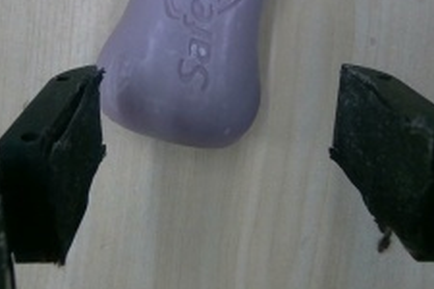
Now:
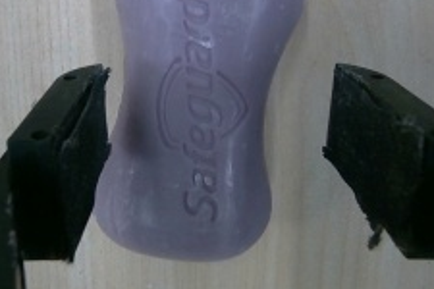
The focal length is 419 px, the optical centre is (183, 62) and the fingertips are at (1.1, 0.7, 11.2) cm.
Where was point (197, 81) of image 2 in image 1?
out of view
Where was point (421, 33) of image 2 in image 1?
out of view
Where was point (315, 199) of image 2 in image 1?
[304, 124]
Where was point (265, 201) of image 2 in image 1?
[254, 91]
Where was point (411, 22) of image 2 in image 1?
out of view
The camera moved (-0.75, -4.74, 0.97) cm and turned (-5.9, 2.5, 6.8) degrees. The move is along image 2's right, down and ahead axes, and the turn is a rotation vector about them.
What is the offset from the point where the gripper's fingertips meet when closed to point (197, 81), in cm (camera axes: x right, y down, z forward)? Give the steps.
Match in image 1: out of view, so can't triangulate
Depth by eye ≈ 10.9 cm
Right of the camera = (x - centre x) · depth / focal length = (197 - 183) · 10.9 / 419 = 0.4 cm
Down from the camera = (y - centre y) · depth / focal length = (81 - 62) · 10.9 / 419 = 0.5 cm
Offset = (right, down, depth) - fingertips = (0.4, 0.5, 10.9) - (1.1, 0.7, 11.2) = (-0.7, -0.2, -0.3) cm
Would the fingertips close on that exact spot? yes
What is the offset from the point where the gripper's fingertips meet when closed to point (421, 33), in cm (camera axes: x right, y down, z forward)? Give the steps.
Match in image 1: out of view, so can't triangulate
Depth by eye ≈ 14.0 cm
Right of the camera = (x - centre x) · depth / focal length = (421 - 183) · 14.0 / 419 = 8.0 cm
Down from the camera = (y - centre y) · depth / focal length = (33 - 62) · 14.0 / 419 = -1.0 cm
Offset = (right, down, depth) - fingertips = (8.0, -1.0, 14.0) - (1.1, 0.7, 11.2) = (6.9, -1.7, 2.8) cm
Would the fingertips close on that exact spot? no
